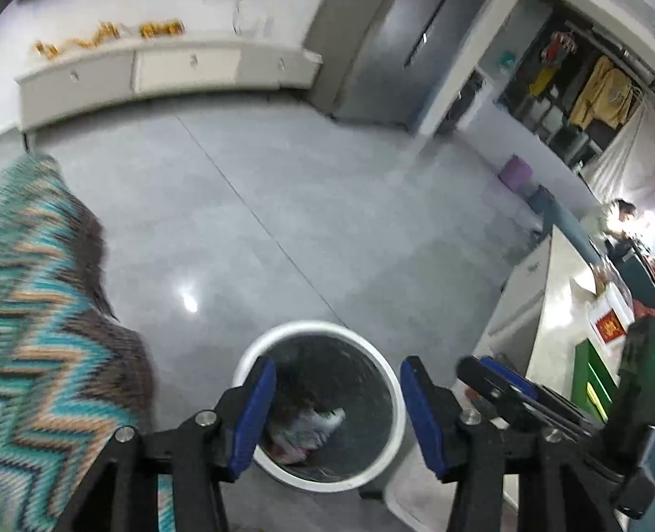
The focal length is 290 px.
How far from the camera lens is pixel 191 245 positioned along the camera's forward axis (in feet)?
2.484

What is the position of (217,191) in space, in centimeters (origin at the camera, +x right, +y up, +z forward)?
(-38.3, 26.2, 93.4)

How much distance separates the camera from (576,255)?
841 millimetres

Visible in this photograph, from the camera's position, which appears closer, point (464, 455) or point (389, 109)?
point (464, 455)

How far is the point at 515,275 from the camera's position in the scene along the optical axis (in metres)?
0.976

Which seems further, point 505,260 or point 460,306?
point 505,260

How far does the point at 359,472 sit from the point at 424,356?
0.546 metres

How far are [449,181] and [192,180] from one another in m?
1.663

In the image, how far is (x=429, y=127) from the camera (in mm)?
2360

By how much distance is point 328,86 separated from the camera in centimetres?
165.2

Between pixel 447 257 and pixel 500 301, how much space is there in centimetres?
35.3

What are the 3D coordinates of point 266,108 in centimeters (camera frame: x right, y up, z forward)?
(-38.0, 97.5, 156.6)

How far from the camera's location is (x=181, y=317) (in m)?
0.615

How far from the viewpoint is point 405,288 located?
3.131 feet

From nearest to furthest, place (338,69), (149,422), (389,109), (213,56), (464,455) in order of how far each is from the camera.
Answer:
(464,455), (149,422), (213,56), (338,69), (389,109)

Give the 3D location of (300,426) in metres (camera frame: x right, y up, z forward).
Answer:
(-0.052, -0.287, 0.462)

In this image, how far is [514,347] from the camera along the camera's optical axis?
0.647m

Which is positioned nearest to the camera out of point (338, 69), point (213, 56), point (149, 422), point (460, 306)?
point (149, 422)

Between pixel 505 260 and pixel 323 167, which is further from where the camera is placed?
pixel 505 260

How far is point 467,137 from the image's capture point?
3.109 m

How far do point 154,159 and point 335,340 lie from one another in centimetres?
100.7

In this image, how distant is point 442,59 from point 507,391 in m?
2.453

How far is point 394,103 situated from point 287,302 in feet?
6.164
